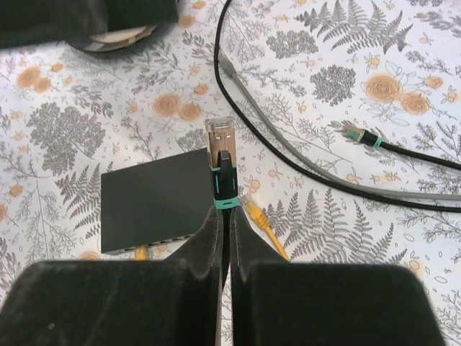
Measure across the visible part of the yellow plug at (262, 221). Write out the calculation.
Real size ≈ 7.6 cm
Edge pixels: (242, 196), (284, 248)
Apparent size = √((284 - 242)² + (248 - 196)²) = 67 px
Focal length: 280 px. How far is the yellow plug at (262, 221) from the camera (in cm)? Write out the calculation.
Depth = focal length × real size / apparent size = 280 × 7.6 / 67 = 31.8 cm
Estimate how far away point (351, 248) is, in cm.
29.4
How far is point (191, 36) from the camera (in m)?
0.445
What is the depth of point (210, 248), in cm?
8.9
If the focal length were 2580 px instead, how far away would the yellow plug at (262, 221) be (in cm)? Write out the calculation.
Depth = focal length × real size / apparent size = 2580 × 7.6 / 67 = 292.7 cm
